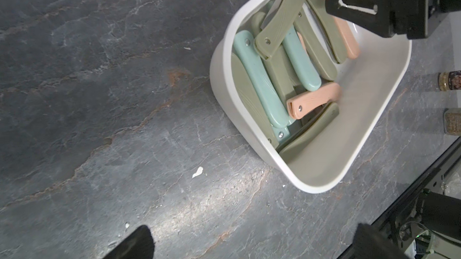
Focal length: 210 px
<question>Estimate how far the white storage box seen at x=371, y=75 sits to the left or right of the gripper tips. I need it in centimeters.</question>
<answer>Right by 15.3 centimeters</answer>
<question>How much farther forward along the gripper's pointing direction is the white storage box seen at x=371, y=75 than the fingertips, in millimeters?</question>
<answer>204 millimeters</answer>
